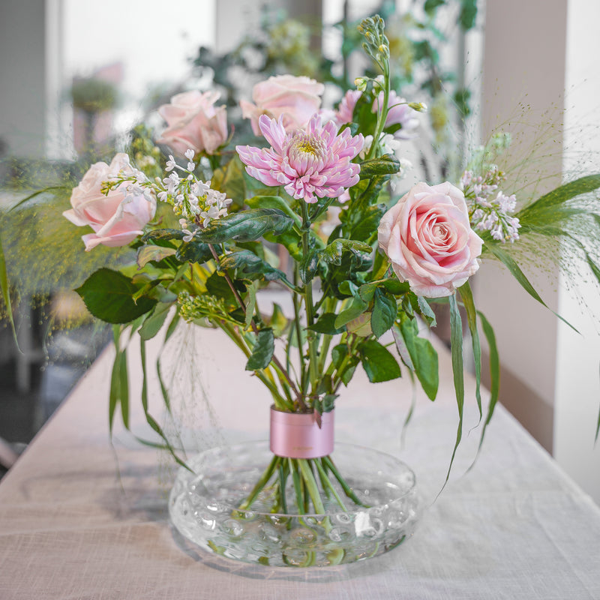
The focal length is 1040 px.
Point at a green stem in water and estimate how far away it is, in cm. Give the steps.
Location: (309, 304)
Endpoints: (304, 202), (313, 393)
Apparent size = √((313 − 304)² + (393 − 202)²) = 191 px
Physical size ≈ 16.0 cm
Depth = focal length × physical size / apparent size = 1040 × 16.0 / 191 = 87.1 cm
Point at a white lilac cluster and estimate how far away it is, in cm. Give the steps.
Location: (191, 196)
Endpoints: (166, 161), (210, 221)
Apparent size = √((210 − 166)² + (221 − 161)²) = 74 px
Physical size ≈ 5.5 cm
Depth = focal length × physical size / apparent size = 1040 × 5.5 / 74 = 77.3 cm
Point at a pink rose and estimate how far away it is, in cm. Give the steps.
Location: (431, 240)
Endpoints: (418, 183), (443, 295)
Apparent size = √((443 − 418)² + (295 − 183)²) = 115 px
Physical size ≈ 8.3 cm
Depth = focal length × physical size / apparent size = 1040 × 8.3 / 115 = 75.1 cm
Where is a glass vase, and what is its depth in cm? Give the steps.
Location: (292, 529)
Endpoints: (169, 505), (418, 511)
Apparent size = √((418 − 169)² + (511 − 505)²) = 249 px
Physical size ≈ 21.9 cm
Depth = focal length × physical size / apparent size = 1040 × 21.9 / 249 = 91.5 cm
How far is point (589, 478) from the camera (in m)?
1.225
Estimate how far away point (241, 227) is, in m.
0.763
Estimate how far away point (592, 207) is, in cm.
86.7
